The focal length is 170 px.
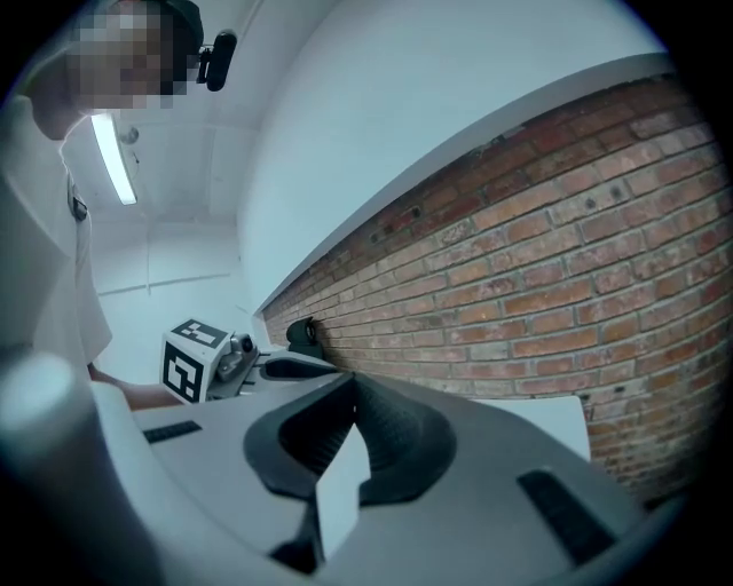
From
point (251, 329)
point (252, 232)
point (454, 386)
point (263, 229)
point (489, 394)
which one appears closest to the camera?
point (489, 394)

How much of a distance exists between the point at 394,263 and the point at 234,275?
97.89 inches

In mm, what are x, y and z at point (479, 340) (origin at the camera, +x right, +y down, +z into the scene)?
(320, 139, 422)

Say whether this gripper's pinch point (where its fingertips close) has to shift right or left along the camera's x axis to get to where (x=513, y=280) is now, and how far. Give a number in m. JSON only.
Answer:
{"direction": "right", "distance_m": 0.371}

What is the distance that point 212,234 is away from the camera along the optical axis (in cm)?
200.7

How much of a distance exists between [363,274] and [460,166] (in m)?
0.505

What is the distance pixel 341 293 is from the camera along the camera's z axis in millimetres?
834

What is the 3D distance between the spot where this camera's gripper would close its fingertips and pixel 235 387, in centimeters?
11.8

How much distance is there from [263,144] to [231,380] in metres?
1.773

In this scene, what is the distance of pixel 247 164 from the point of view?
4.889 feet

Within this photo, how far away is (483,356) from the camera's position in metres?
0.415

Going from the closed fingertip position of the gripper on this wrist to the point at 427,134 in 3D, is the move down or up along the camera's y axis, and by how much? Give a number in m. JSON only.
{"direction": "up", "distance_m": 0.407}

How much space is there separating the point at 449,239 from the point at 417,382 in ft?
1.659

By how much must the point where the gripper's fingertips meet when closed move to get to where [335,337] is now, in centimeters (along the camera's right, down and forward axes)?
(-15.7, 20.3, 82.7)

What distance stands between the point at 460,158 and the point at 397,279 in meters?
0.421

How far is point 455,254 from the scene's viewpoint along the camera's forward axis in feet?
1.456

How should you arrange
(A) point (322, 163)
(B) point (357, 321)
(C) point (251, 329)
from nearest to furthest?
(A) point (322, 163)
(B) point (357, 321)
(C) point (251, 329)

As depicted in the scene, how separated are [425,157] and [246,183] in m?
2.126

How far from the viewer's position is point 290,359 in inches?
8.50

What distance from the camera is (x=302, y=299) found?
115.2cm

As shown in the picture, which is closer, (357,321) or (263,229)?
(357,321)

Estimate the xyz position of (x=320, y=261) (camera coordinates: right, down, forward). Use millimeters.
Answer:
(-244, -162, 926)

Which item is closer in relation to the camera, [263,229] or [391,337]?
[391,337]

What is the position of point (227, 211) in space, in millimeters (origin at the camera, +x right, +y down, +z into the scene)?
(-2046, -1193, 2050)

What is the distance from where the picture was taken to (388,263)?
612 millimetres

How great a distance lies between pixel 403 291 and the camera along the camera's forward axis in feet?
1.914
